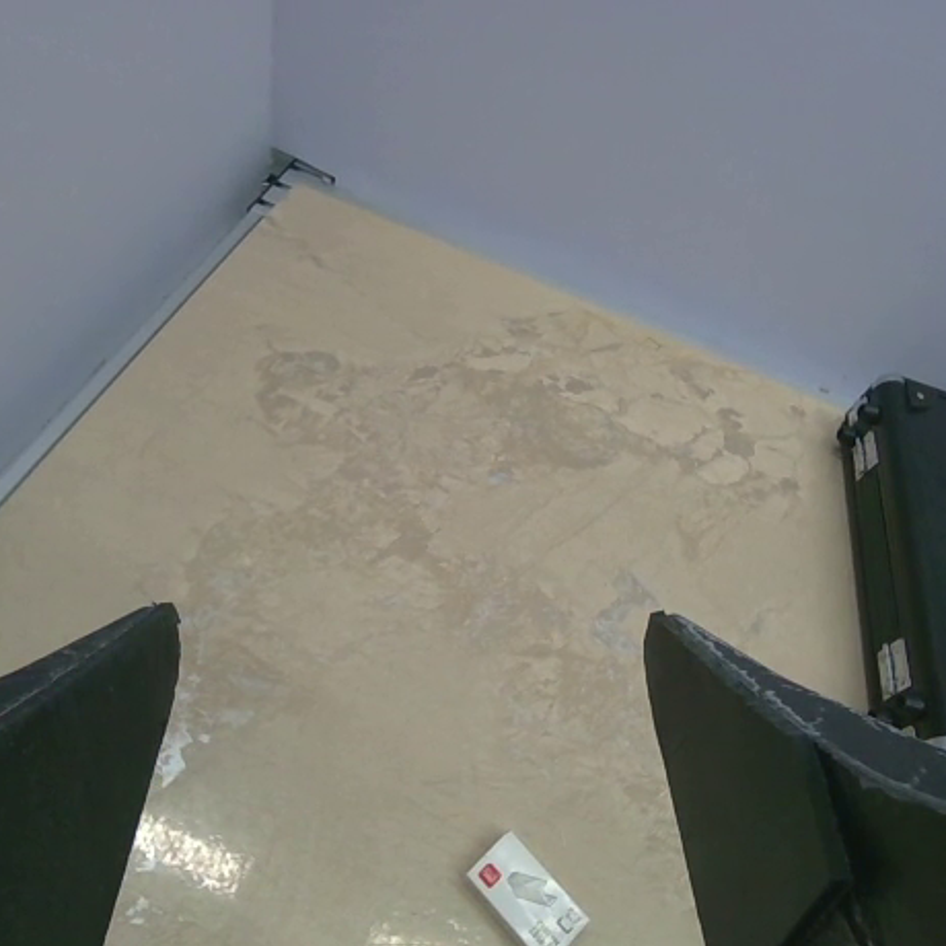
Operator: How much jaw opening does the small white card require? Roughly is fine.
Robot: Roughly 0.03 m
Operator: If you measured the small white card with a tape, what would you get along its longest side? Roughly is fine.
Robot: Roughly 0.05 m
